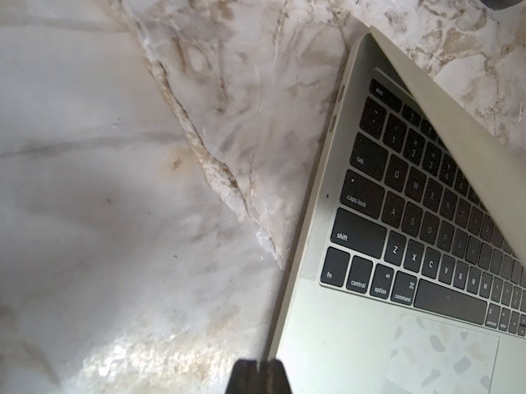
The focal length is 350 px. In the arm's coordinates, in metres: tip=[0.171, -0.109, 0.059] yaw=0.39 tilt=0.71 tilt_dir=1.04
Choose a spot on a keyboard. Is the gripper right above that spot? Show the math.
Keyboard: pixel (420, 249)
Where the gripper would land: (189, 311)
Error right in the image ≈ 0.143 m
Error up in the image ≈ 0.004 m
Image right, in the arm's axes = (cos(yaw), sin(yaw)) = (cos(0.39), sin(0.39)) = (0.925, 0.380)
Image up, in the arm's axes = (-sin(yaw), cos(yaw)) = (-0.380, 0.925)
Move = error right × image right + error up × image up = 0.143 × (0.925, 0.380) + 0.004 × (-0.380, 0.925) = (0.131, 0.058) m
Goal = tip + move = (0.171, -0.109) + (0.131, 0.058) = (0.302, -0.051) m
Distance to move = √(0.131² + 0.058²) = 0.143 m
Lined up (within 0.02 m)? 0.143 ≥ 0.02, so no
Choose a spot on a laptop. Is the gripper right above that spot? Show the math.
Laptop: pixel (407, 335)
Where the gripper would land: (189, 311)
Error right in the image ≈ 0.133 m
Error up in the image ≈ -0.043 m
Image right, in the arm's axes = (cos(yaw), sin(yaw)) = (cos(0.39), sin(0.39)) = (0.925, 0.380)
Image up, in the arm's axes = (-sin(yaw), cos(yaw)) = (-0.380, 0.925)
Move = error right × image right + error up × image up = 0.133 × (0.925, 0.380) + (-0.043) × (-0.380, 0.925) = (0.139, 0.011) m
Goal = tip + move = (0.171, -0.109) + (0.139, 0.011) = (0.310, -0.098) m
Distance to move = √(0.139² + 0.011²) = 0.139 m
Lined up (within 0.02 m)? 0.139 ≥ 0.02, so no
